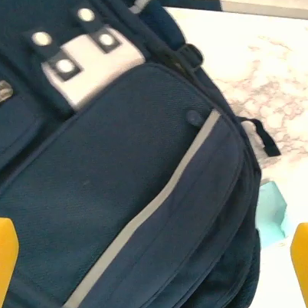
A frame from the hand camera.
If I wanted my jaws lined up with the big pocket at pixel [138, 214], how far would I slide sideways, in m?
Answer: 0.014 m left
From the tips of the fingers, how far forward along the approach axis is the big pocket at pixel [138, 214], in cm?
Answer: 13.0 cm
